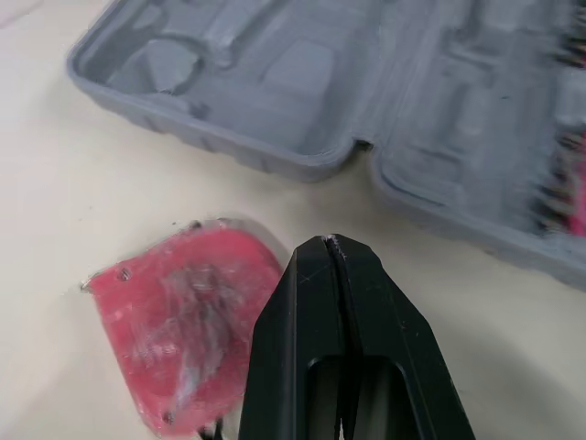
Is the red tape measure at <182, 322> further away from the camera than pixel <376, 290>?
Yes
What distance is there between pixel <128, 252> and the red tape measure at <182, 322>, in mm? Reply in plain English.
From pixel <128, 252> to the red tape measure at <182, 322> it is 42 millimeters.
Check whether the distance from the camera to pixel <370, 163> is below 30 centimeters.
Yes
